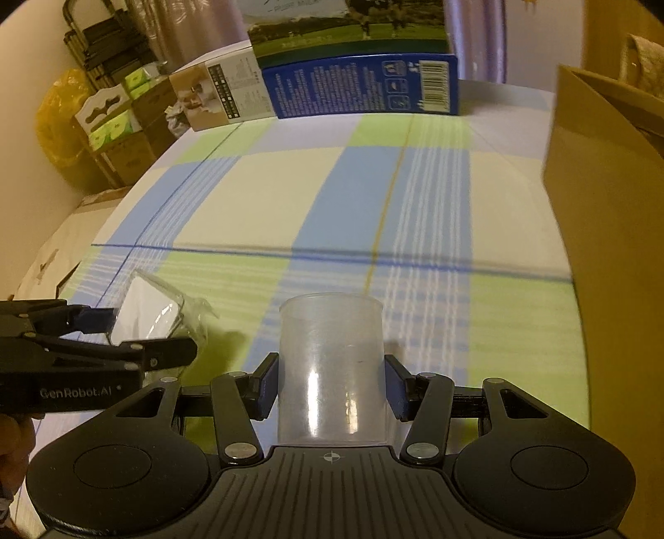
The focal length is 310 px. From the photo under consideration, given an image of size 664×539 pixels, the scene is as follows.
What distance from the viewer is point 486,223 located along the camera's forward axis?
0.767 feet

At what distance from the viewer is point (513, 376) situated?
6.28 inches

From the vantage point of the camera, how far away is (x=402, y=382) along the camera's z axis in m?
0.102

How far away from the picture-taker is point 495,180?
263mm

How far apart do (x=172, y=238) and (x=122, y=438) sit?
0.992ft

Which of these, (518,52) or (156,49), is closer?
(518,52)

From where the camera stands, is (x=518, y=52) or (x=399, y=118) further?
(x=518, y=52)

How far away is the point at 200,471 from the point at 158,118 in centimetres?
125.4

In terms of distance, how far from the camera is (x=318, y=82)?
1.214 feet

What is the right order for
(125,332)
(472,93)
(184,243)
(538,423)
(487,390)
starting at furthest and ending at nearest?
(472,93)
(184,243)
(125,332)
(487,390)
(538,423)

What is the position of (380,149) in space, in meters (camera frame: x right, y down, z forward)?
(0.057, -0.157, 0.327)

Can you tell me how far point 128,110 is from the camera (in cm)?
77.6

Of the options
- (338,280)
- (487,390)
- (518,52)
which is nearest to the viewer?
(487,390)

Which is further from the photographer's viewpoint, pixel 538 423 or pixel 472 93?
pixel 472 93

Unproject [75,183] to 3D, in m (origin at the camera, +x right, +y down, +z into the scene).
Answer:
(-1.312, -0.531, 1.132)

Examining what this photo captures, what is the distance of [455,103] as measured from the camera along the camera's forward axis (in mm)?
337

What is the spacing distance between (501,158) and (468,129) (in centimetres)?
7.4

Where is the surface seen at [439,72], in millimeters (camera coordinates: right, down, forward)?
(138, -273, 309)

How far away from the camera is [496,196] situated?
250 mm

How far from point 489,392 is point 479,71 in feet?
4.644

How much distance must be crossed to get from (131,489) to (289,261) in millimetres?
221

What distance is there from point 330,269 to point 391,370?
0.434ft

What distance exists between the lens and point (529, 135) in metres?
0.303
